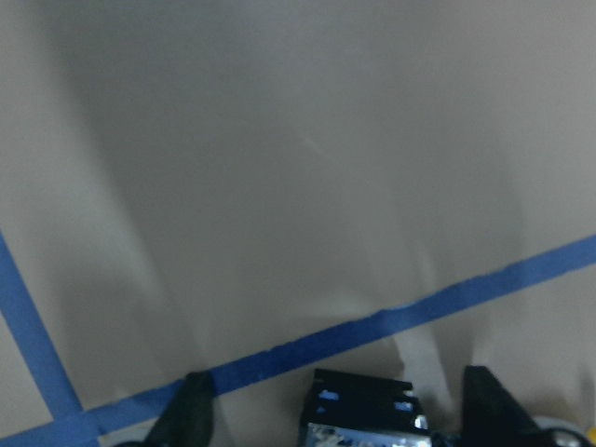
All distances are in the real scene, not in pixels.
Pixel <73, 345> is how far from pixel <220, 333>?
approx. 1.8 inches
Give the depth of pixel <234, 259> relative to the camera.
approx. 5.3 inches
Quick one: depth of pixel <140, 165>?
approx. 5.0 inches
